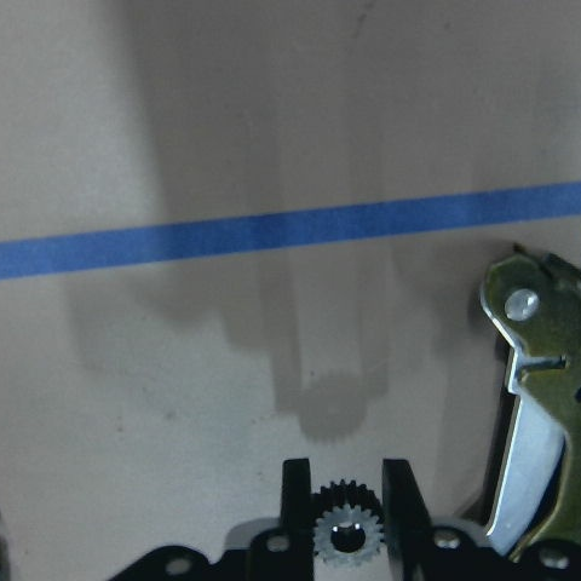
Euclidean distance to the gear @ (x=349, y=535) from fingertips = 14 millimeters.
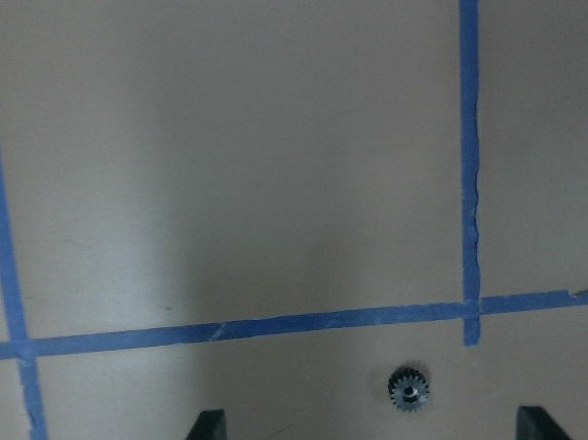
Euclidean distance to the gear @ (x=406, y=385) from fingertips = 109 millimeters.
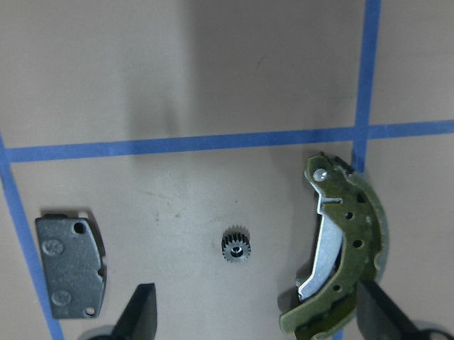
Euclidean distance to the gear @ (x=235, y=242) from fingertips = 82 millimeters.
